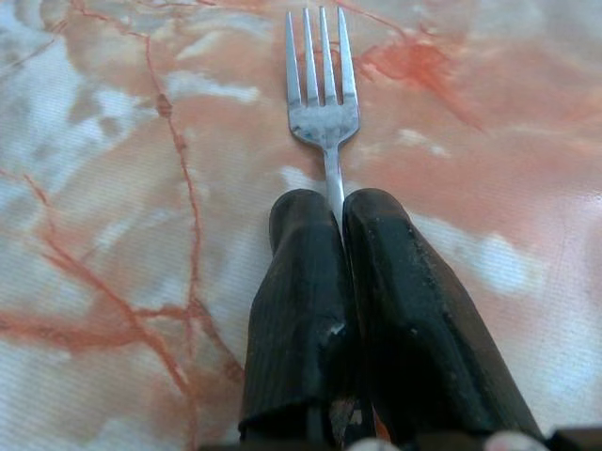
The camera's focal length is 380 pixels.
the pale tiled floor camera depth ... not visible
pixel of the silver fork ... (324, 117)
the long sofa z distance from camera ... no long sofa in view
